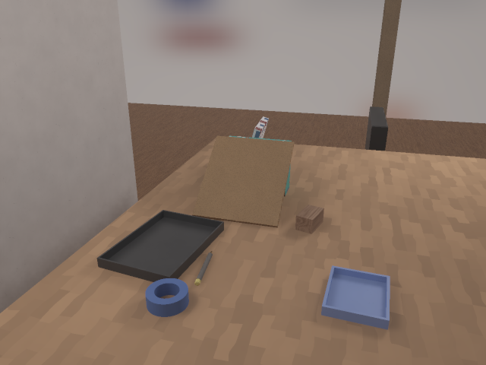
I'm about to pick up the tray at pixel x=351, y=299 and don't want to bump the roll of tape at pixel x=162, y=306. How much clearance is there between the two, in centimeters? 16.8
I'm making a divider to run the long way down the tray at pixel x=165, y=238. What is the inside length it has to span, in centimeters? 17.0
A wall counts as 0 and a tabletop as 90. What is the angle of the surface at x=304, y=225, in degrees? 0
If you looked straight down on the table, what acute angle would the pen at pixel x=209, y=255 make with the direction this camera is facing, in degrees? 10
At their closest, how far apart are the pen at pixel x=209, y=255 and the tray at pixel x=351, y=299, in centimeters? 16.6
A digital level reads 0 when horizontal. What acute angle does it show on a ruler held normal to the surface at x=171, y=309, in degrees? 0
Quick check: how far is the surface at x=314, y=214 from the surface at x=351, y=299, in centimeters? 20.1
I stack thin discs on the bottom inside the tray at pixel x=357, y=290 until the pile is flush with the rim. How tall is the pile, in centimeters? 1.0
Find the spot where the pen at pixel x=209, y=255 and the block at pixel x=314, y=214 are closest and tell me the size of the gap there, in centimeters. 15.9
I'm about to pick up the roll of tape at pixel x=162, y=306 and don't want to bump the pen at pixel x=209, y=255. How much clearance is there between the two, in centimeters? 2.0
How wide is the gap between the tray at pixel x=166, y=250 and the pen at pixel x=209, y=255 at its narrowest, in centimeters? 1.3
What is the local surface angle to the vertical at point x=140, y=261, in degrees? 90
